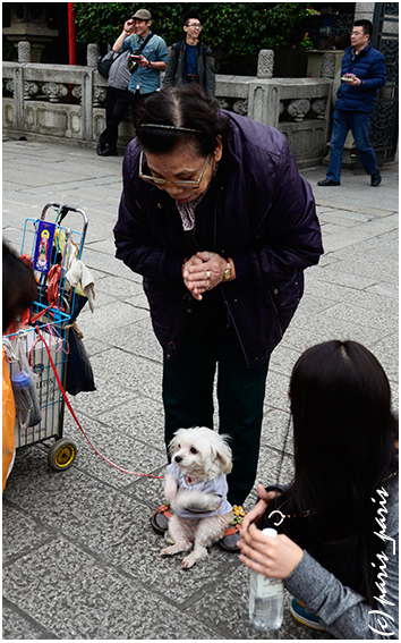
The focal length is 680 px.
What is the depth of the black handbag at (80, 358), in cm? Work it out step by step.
Opposite edges: (71, 326), (83, 392)
Actual size ≈ 28.9 cm
Size in pixels = √((83 - 71)² + (392 - 326)²) = 67 px
Depth = focal length × actual size / size in pixels = 680 × 28.9 / 67 = 293.3 cm
